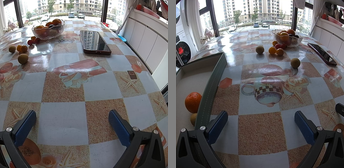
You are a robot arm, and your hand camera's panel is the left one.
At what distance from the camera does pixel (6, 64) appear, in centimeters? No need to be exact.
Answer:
16 centimeters
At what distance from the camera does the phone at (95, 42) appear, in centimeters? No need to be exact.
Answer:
22 centimeters
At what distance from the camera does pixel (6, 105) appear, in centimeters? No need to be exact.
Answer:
9 centimeters
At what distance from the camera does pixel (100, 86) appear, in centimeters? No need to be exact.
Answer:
14 centimeters
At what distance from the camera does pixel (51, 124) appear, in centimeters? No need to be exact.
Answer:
9 centimeters
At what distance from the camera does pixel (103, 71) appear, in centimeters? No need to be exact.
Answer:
16 centimeters
